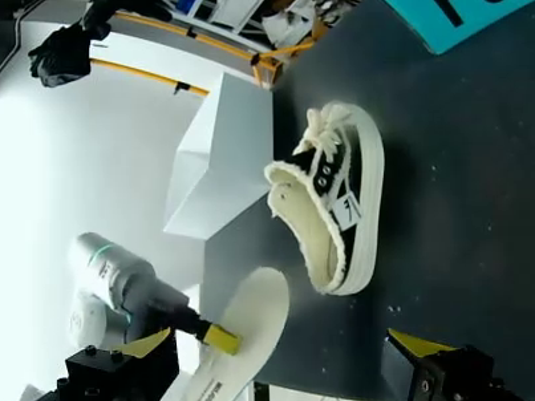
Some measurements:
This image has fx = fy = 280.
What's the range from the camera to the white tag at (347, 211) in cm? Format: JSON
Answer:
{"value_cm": 30.3}
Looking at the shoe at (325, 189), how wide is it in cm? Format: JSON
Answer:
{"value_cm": 13.9}
